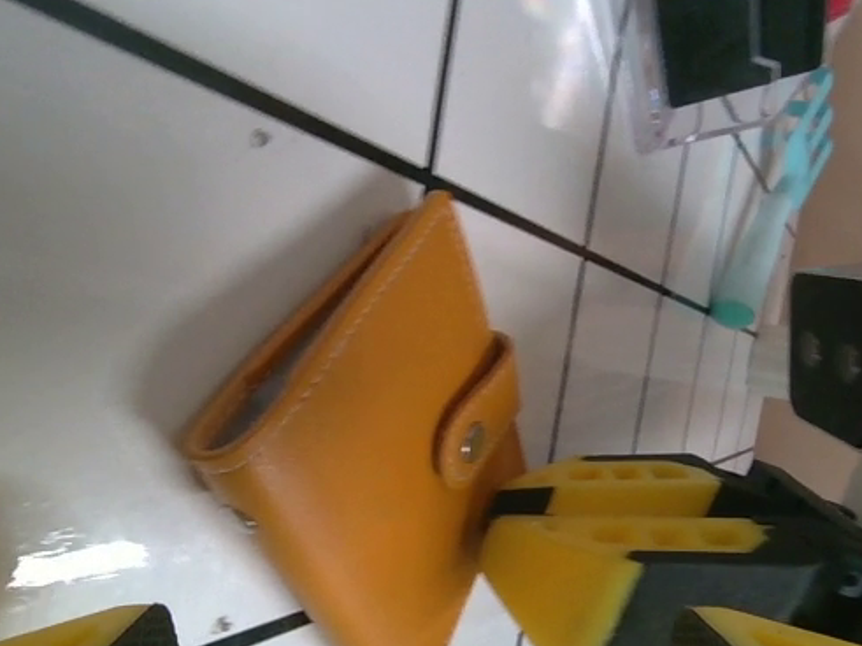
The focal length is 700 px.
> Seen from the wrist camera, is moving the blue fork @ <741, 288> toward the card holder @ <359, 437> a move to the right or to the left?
left
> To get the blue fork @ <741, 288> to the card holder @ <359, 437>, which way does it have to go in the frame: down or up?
down
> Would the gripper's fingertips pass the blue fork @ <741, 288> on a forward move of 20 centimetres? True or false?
false
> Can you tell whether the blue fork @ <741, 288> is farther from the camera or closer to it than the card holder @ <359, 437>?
farther
